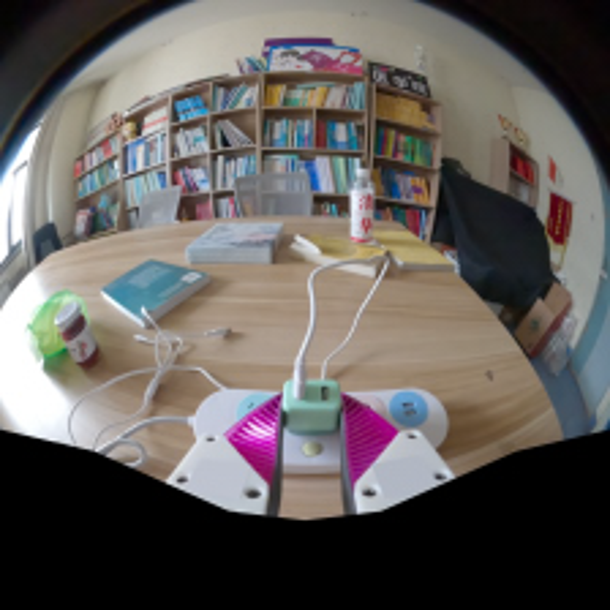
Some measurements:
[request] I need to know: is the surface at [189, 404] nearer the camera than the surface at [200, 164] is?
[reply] yes
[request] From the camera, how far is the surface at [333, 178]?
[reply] Approximately 163 cm.
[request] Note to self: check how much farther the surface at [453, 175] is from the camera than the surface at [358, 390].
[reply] by 125 cm
